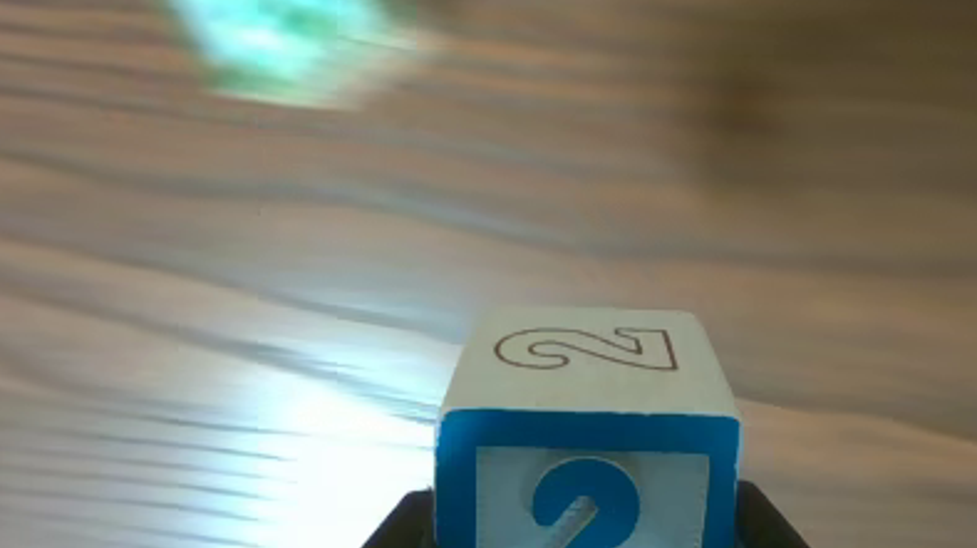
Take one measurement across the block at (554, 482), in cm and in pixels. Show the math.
True size ≈ 3.1 cm
Edges: (437, 477), (735, 491)
Size in the image = √((735 − 437)² + (491 − 477)²) = 298 px
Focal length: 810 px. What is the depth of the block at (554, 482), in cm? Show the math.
Depth = focal length × true size ÷ size in the image = 810 × 3.1 ÷ 298 = 8.4 cm
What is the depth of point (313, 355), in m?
0.180
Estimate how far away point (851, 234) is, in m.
0.162
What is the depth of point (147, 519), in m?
0.192
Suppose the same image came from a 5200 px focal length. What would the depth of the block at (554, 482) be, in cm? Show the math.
Depth = focal length × true size ÷ size in the image = 5200 × 3.1 ÷ 298 = 54.1 cm
